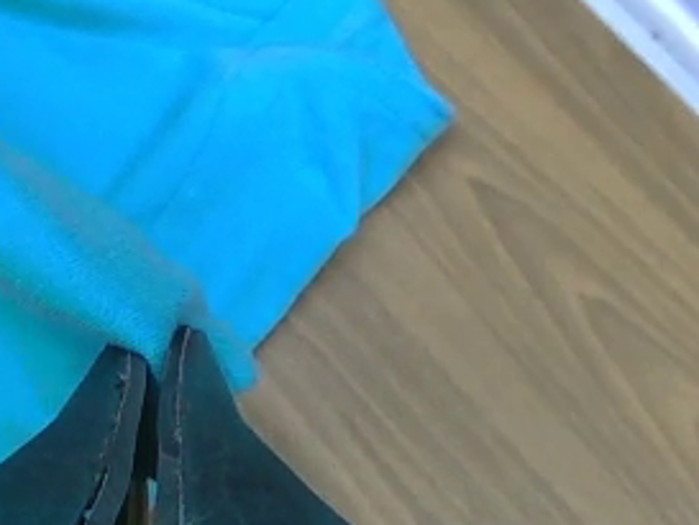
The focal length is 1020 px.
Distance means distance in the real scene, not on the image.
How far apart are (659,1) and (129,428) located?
27.0 cm

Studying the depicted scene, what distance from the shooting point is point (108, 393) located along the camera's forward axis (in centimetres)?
11.3

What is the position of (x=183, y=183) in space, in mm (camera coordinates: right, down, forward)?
(-47, -22, 281)

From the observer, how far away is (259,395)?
10.92 inches

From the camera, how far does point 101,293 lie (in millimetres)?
135

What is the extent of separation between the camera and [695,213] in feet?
1.005

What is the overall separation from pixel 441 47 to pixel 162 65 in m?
0.085

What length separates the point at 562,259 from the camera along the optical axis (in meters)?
0.298

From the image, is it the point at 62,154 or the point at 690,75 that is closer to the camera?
the point at 62,154

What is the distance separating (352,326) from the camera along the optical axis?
28.6 cm

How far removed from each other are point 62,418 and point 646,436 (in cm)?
21.5

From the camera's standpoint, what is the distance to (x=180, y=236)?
276 mm

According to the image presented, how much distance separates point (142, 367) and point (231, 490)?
4.2 cm

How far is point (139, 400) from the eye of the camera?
111 mm

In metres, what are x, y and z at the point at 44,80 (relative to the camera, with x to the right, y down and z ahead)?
(-0.090, -0.054, 0.290)

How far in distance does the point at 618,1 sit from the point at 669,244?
7.9 cm

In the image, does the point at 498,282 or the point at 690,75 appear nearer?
the point at 498,282

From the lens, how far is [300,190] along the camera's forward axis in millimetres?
285

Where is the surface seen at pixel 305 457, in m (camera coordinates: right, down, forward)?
(-0.012, 0.052, 0.275)
